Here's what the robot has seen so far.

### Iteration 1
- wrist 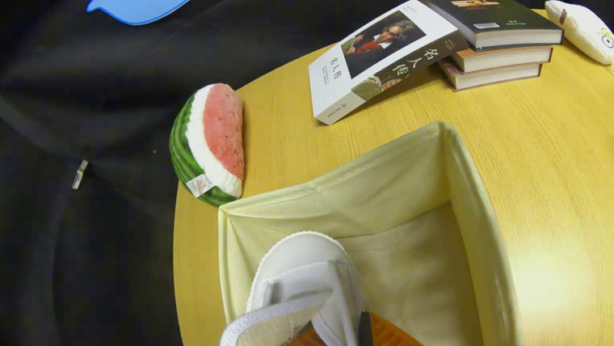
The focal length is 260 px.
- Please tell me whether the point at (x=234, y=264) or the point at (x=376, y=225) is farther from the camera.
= point at (x=376, y=225)

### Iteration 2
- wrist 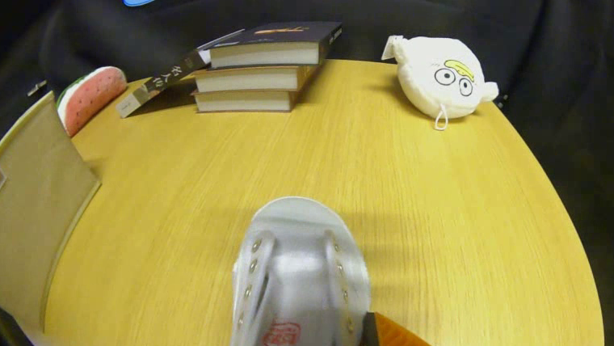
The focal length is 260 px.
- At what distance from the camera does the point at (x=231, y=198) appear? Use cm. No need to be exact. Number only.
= 27
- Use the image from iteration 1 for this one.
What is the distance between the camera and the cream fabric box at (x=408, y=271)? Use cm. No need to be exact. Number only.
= 27
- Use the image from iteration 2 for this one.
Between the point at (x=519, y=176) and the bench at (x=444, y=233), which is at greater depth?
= point at (x=519, y=176)
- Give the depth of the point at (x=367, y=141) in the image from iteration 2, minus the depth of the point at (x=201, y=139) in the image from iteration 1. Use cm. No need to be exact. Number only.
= -9
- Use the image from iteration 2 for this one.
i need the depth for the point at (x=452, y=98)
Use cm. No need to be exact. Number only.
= 32
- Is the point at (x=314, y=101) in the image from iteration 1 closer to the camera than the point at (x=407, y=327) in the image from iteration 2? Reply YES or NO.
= NO
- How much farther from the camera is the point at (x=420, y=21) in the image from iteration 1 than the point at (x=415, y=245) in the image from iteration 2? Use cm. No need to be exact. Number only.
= 10
